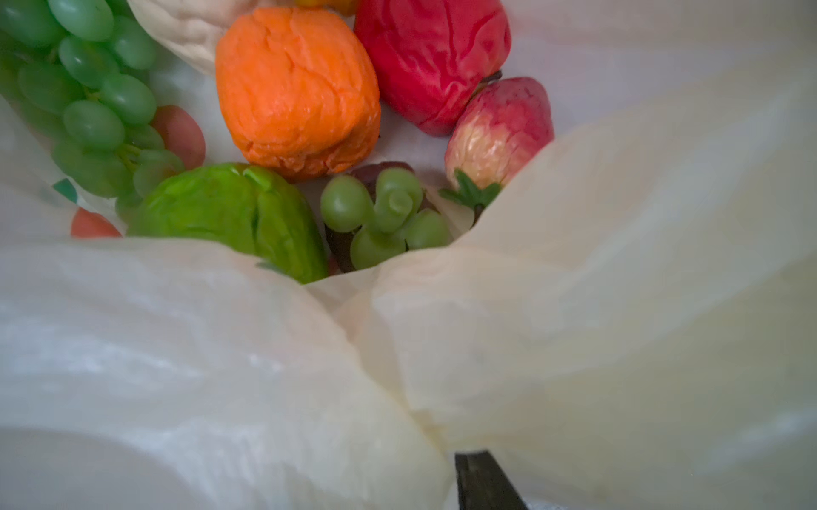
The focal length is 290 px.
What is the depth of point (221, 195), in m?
0.114
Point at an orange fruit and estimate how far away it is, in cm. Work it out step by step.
Pixel: (296, 80)
Endpoints: (220, 105), (376, 78)
Apparent size = √((376 − 220)² + (105 − 78)²) = 158 px
Physical size ≈ 6.4 cm
Distance = focal length × physical size / apparent size = 290 × 6.4 / 158 = 11.7 cm
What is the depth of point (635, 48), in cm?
19.9
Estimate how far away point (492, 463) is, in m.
0.073
